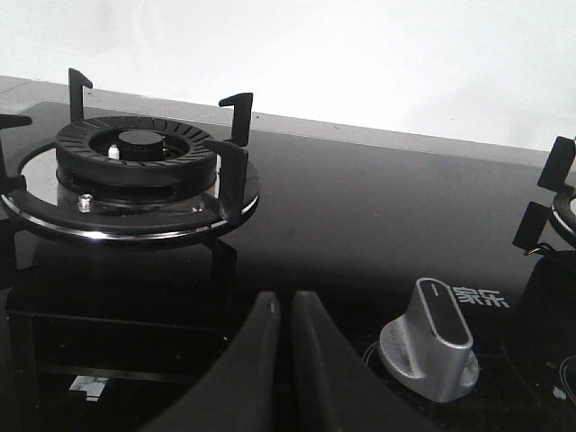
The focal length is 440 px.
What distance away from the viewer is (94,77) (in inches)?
21.41

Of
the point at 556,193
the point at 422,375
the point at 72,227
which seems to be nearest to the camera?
the point at 422,375

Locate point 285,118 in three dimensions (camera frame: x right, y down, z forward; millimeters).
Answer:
(-4, -102, 566)

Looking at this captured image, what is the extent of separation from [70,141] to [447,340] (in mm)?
256

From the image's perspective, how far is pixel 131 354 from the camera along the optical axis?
0.611 feet

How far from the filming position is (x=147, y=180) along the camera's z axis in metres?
0.275

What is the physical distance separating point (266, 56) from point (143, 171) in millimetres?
316

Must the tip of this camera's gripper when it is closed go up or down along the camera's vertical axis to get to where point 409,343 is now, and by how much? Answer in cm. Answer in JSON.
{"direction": "down", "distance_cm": 3.0}

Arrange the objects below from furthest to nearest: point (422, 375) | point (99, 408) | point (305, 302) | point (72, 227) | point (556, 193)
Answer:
point (556, 193) > point (72, 227) > point (422, 375) > point (99, 408) > point (305, 302)

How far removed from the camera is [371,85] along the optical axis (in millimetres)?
563

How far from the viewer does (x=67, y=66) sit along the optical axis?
1.761 ft

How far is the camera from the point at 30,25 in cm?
51.5

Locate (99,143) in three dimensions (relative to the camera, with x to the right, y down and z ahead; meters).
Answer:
(-0.134, -0.039, 0.316)

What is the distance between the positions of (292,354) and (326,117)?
0.513 m

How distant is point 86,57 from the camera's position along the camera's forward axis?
0.533 metres

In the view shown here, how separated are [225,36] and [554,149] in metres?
0.369

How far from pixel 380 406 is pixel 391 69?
1.768ft

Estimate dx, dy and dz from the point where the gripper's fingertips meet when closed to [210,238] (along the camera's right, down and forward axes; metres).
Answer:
(-0.048, -0.008, 0.157)

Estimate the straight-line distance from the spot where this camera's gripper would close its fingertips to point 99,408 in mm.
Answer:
92

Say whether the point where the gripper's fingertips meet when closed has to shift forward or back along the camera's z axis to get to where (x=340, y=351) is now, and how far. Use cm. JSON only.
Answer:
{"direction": "back", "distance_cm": 3.7}

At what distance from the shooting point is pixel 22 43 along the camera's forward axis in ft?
1.717

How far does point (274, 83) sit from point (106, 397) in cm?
44.9

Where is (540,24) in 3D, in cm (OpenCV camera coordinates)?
(30.3, -20.9, 53.9)

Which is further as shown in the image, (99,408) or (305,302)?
(99,408)

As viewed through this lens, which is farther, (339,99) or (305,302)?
(339,99)

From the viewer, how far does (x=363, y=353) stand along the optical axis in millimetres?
205

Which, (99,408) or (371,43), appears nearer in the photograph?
(99,408)
